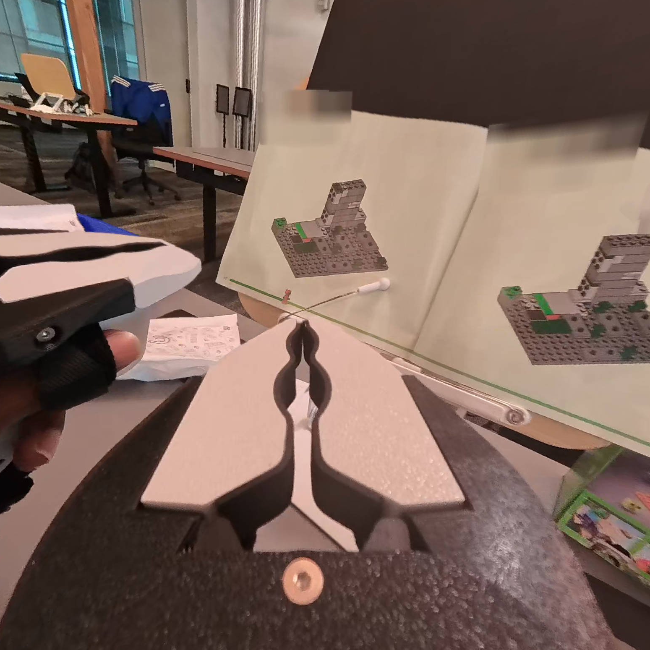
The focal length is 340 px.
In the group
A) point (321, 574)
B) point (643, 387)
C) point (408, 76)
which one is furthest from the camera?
point (408, 76)

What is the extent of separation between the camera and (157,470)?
0.07m

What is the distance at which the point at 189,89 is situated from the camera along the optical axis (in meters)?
4.51

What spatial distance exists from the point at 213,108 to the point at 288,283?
18.083ft

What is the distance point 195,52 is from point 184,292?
199.65 inches

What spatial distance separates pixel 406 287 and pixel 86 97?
137.95 inches

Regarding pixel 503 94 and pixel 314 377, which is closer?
pixel 314 377

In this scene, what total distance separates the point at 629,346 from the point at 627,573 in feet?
0.88

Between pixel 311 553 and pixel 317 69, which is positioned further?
pixel 317 69

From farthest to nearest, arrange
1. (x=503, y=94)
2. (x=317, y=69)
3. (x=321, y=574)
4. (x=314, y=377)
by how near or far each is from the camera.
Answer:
(x=317, y=69), (x=503, y=94), (x=314, y=377), (x=321, y=574)

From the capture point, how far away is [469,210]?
0.27m

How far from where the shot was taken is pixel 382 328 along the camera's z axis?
0.932 ft

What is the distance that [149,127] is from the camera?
3.67 meters

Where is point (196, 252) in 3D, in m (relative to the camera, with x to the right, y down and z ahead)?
(-1.043, -0.567, 2.681)

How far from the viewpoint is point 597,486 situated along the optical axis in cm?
33.7

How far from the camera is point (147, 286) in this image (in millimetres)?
141

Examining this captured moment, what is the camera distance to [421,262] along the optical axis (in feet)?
0.90

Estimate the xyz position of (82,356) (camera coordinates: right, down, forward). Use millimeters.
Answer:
(-92, 12, 121)

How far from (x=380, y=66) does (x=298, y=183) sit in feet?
0.35

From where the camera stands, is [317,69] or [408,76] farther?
[317,69]

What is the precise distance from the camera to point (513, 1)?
0.26 m

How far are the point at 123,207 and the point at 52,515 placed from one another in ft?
12.64

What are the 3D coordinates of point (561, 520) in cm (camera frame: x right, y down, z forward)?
(24.2, 20.3, 35.5)
